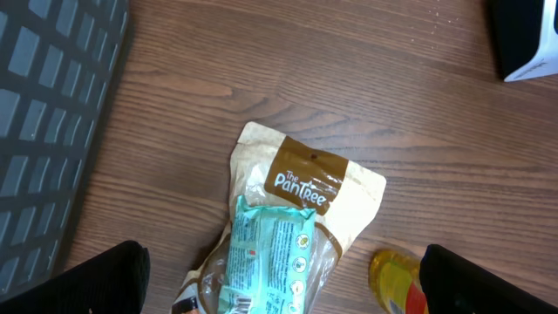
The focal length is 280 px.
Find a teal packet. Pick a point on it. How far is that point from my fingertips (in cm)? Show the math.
Where the fingertips would meet: at (277, 258), depth ≈ 9.5 cm
Teal packet: at (268, 264), depth ≈ 24.1 cm
Ahead = object depth - fingertip depth = 24.1 - 9.5 = 14.6 cm
Right of the fingertips ≈ -0.9 cm
Down from the fingertips ≈ 5.7 cm
Straight-line distance = sqrt(ahead^2 + right^2 + down^2) = sqrt(14.6^2 + (-0.9)^2 + 5.7^2) = 15.7 cm
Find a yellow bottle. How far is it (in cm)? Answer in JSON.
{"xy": [394, 279], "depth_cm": 25.4}
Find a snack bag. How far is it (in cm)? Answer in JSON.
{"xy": [288, 174], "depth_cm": 27.0}
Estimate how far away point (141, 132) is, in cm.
29.8
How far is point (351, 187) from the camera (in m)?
0.274
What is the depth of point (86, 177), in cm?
28.8
